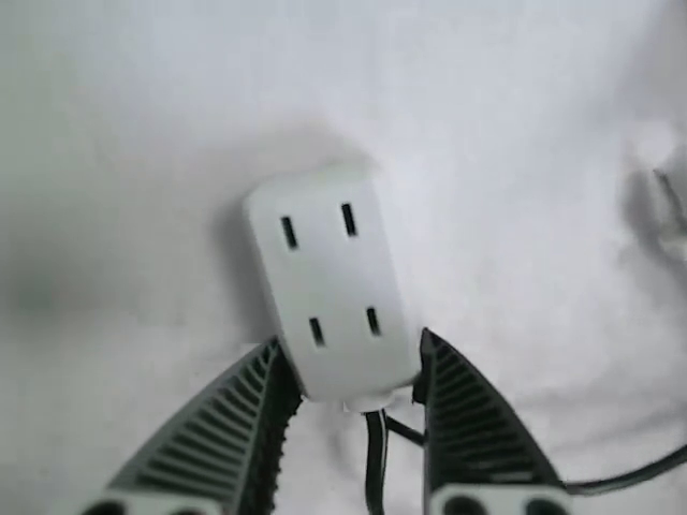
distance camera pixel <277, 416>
It's 10.2 centimetres away.
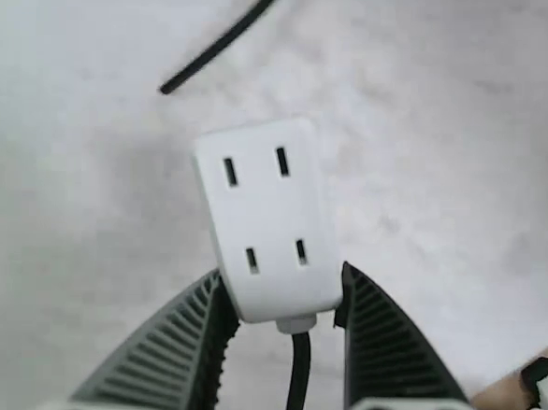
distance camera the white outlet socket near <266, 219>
It's 9.8 centimetres away.
